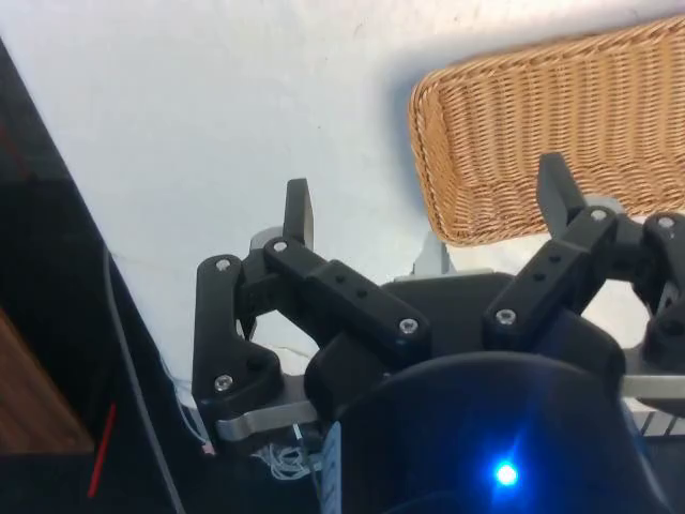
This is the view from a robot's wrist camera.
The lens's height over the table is 52 cm.
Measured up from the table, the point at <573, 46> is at 6 cm.
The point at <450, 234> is 7 cm above the table.
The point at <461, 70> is 6 cm above the table.
